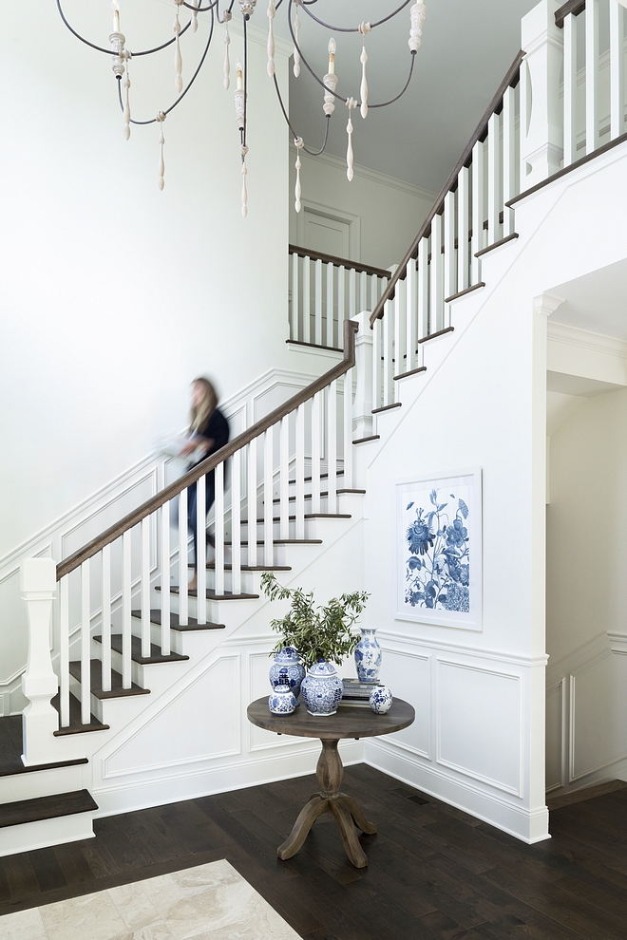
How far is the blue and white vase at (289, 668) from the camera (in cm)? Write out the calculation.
Edge pixels: (289, 646), (273, 689)
Actual size ≈ 21.6 cm
Size in the image = √((289 − 273)² + (689 − 646)²) = 46 px
Focal length ≈ 680 px
Distance from the camera = focal length × actual size ÷ size in the image = 680 × 21.6 ÷ 46 = 319.3 cm
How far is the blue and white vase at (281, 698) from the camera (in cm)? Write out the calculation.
Edge pixels: (283, 684), (283, 715)
Actual size ≈ 14.2 cm
Size in the image = 715 − 684 = 31 px
Distance from the camera = focal length × actual size ÷ size in the image = 680 × 14.2 ÷ 31 = 311.5 cm
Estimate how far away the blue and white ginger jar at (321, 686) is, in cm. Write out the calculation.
Edge pixels: (322, 657), (321, 716)
Actual size ≈ 26.3 cm
Size in the image = √((322 − 321)² + (716 − 657)²) = 59 px
Distance from the camera = focal length × actual size ÷ size in the image = 680 × 26.3 ÷ 59 = 303.1 cm
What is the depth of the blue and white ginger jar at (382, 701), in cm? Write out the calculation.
Edge pixels: (380, 685), (380, 714)
Actual size ≈ 13.3 cm
Size in the image = 714 − 685 = 29 px
Distance from the camera = focal length × actual size ÷ size in the image = 680 × 13.3 ÷ 29 = 311.9 cm
